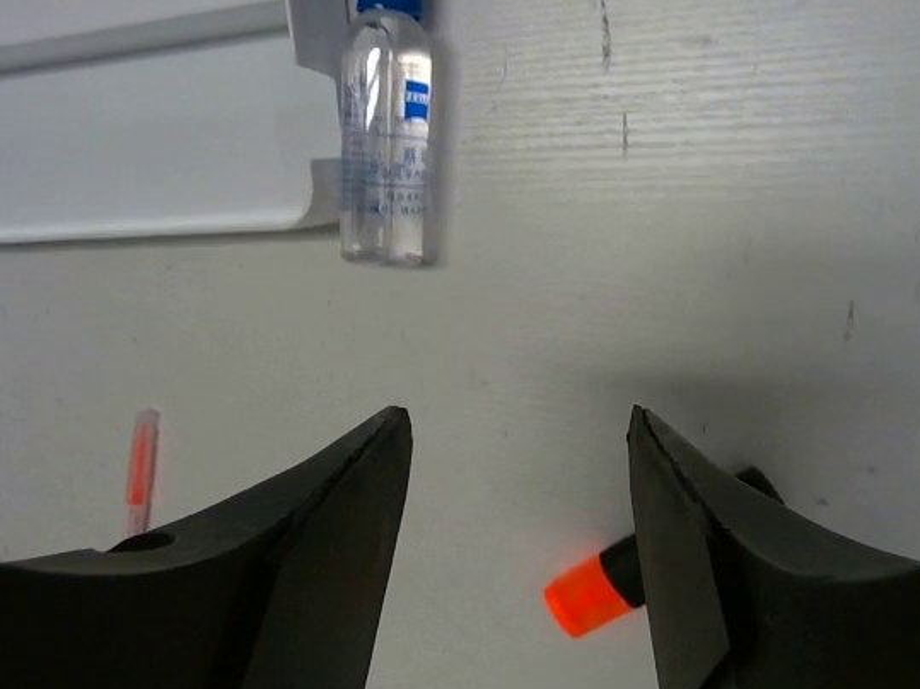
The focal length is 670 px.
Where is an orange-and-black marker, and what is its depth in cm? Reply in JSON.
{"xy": [601, 589], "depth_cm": 26.9}
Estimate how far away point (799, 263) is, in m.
0.234
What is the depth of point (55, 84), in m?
0.307
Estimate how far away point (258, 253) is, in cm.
29.9
